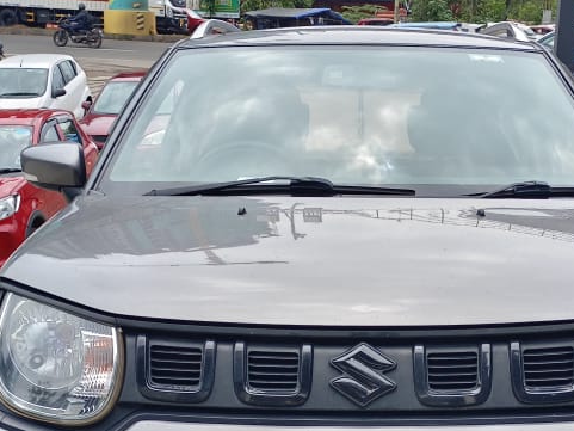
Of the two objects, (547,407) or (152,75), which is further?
(152,75)

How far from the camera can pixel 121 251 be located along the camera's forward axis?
2430 mm

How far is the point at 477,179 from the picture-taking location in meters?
3.10

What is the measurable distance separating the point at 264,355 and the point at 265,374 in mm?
39

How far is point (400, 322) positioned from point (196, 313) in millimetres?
414

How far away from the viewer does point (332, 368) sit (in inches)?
82.2

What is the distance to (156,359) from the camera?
7.03 ft

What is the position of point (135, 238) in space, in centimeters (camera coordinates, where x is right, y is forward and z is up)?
(-36, 253, -6)

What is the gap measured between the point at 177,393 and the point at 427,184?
1.24m

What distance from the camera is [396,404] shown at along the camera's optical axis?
207 cm

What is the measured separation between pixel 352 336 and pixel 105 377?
1.69ft

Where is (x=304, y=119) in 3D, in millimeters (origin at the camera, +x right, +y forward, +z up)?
(58, 3336, 295)

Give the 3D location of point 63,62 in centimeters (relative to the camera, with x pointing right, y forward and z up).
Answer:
(-379, 1865, 258)

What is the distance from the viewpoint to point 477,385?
2.07 meters

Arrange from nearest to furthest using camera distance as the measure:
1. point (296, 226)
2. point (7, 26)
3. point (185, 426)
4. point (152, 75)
point (185, 426)
point (296, 226)
point (152, 75)
point (7, 26)

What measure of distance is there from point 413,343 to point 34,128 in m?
9.29

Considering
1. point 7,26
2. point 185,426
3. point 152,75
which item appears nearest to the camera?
point 185,426

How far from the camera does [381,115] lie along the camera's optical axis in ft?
10.9

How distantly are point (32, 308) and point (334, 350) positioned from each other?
0.69 m

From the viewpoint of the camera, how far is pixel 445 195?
9.88 ft

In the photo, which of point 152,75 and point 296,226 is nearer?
point 296,226

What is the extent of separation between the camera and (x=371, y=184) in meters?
3.07

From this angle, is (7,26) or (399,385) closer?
(399,385)
